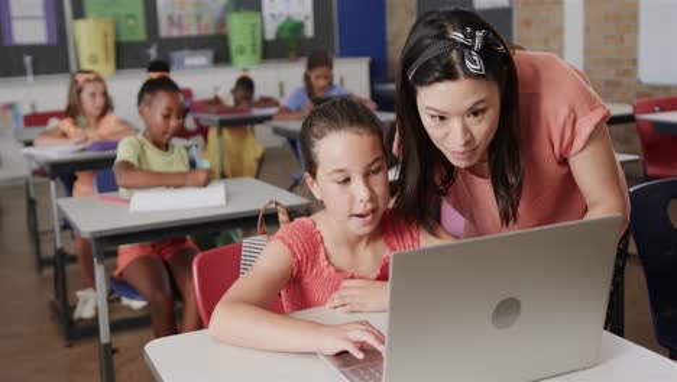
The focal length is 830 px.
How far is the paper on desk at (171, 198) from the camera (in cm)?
265.2
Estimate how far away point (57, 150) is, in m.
3.748
